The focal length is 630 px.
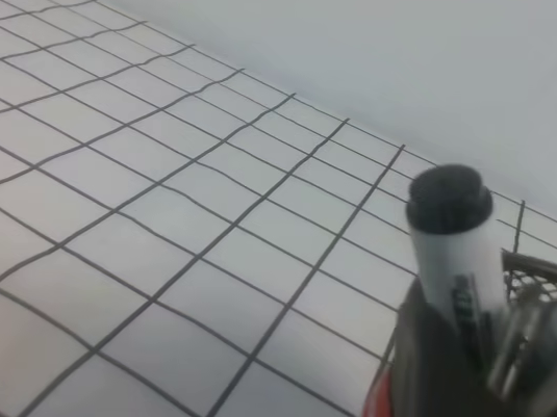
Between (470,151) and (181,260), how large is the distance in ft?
0.83

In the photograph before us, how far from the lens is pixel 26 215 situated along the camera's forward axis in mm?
254

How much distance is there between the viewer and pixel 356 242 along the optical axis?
0.32m

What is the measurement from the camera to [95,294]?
0.743 ft

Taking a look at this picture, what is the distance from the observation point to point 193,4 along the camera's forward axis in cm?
47.5

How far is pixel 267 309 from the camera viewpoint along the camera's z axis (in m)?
0.26

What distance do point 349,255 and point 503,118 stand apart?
17.5 centimetres

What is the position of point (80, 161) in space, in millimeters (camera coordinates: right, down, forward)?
(-95, -22, 301)

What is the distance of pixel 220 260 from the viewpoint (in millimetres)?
275

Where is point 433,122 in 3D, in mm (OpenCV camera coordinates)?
(105, -58, 441)

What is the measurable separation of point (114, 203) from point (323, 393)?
12.5 centimetres

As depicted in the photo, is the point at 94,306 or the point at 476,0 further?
the point at 476,0

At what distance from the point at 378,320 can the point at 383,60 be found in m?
0.22

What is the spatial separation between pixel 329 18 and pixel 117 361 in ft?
1.02

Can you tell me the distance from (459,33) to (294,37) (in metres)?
0.11

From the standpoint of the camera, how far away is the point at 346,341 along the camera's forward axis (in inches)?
10.12

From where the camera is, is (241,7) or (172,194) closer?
(172,194)

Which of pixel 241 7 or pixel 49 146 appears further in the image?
pixel 241 7

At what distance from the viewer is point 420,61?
429 millimetres

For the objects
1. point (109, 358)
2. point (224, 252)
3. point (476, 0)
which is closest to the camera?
point (109, 358)

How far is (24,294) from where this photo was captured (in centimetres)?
21.6

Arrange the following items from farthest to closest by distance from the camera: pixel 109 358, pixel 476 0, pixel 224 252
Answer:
pixel 476 0 → pixel 224 252 → pixel 109 358

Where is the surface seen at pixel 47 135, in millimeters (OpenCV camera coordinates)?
(-114, -36, 312)
